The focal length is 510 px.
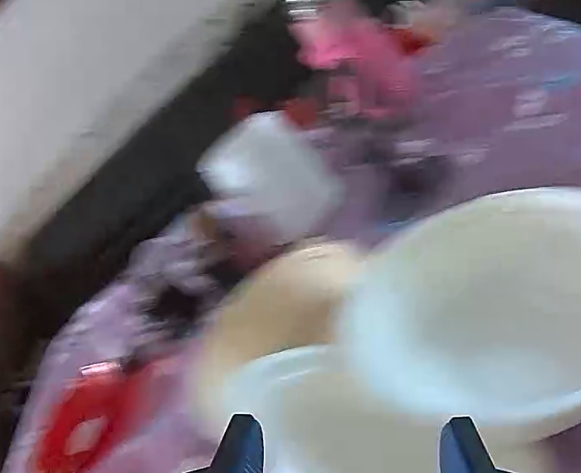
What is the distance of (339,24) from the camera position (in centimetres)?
51.6

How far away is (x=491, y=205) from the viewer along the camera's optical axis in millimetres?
255

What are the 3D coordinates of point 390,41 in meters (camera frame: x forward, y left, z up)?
(0.541, -0.107, 0.222)

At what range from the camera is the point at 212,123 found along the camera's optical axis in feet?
4.93

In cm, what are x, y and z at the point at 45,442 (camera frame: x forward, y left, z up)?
(51.3, 29.4, -22.9)

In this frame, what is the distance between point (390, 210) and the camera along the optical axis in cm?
42.3

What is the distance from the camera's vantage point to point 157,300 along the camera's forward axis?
497 mm

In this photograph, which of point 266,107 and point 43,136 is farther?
point 43,136

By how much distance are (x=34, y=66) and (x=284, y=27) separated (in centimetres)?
90.7

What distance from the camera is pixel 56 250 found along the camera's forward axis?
1.68 meters

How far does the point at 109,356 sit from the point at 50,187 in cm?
139.9

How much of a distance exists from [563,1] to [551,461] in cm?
119.5

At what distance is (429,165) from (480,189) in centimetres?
8.1

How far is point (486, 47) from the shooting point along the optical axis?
53.5 cm

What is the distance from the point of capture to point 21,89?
1620mm

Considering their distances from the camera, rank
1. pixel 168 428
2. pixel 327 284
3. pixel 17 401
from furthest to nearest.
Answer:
pixel 17 401 → pixel 168 428 → pixel 327 284

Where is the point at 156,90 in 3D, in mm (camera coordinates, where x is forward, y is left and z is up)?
(1691, 471, 513)

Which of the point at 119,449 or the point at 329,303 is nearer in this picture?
the point at 329,303

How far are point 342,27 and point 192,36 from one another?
4.121 ft

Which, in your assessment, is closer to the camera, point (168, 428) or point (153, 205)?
point (168, 428)

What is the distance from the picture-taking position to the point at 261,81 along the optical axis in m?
1.45

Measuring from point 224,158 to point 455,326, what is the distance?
298mm

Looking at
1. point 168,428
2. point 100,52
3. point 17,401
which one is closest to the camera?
point 168,428
